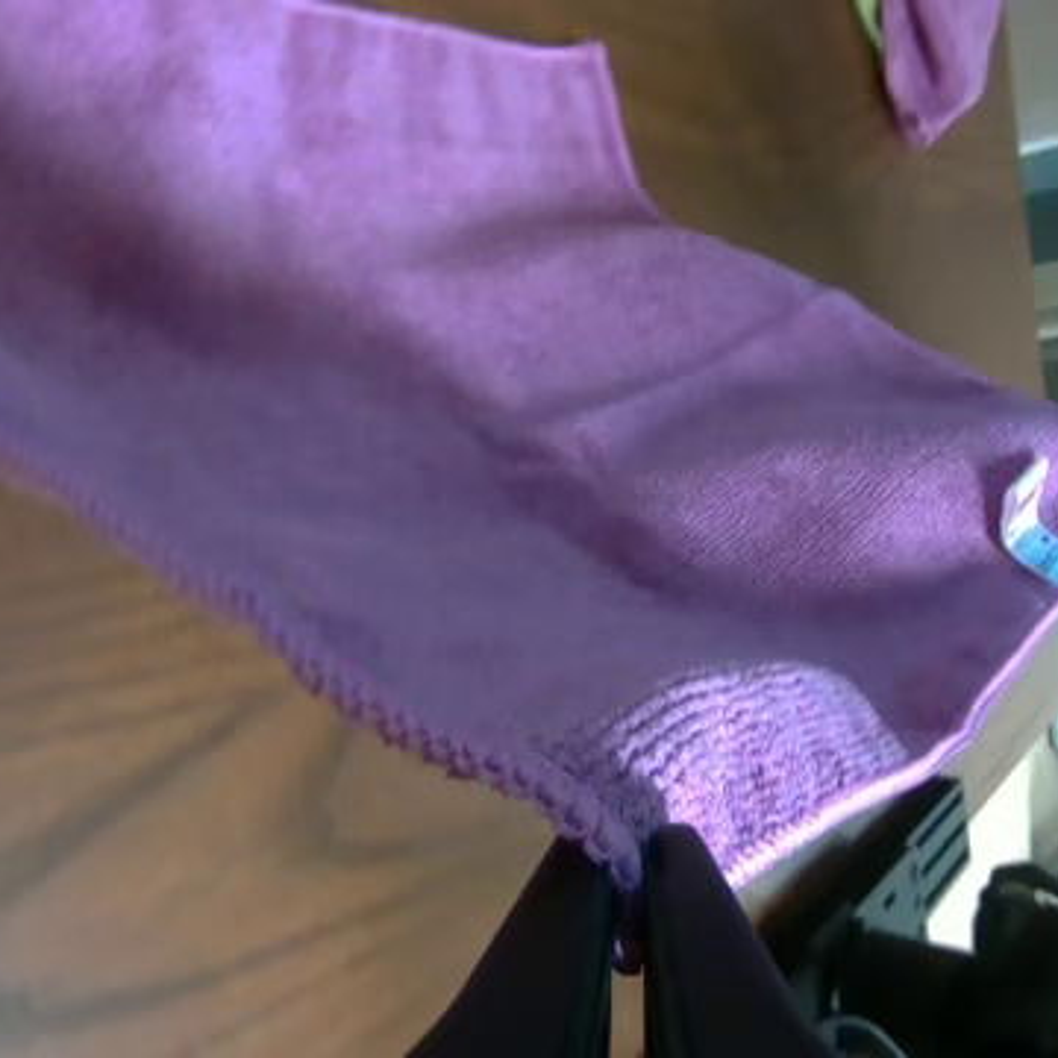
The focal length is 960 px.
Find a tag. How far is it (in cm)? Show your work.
Pixel: (1038, 548)
Opposite edges: (1017, 479), (1052, 582)
Size in the image = sqrt((1052 - 1017)^2 + (582 - 479)^2) = 109 px
True size ≈ 3.1 cm
Distance from the camera = focal length * true size / size in the image = 960 * 3.1 / 109 = 27.3 cm
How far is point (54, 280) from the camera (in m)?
0.227
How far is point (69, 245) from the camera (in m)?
0.231
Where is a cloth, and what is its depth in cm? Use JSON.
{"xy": [268, 274], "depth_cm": 26.9}
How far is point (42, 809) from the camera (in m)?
0.226
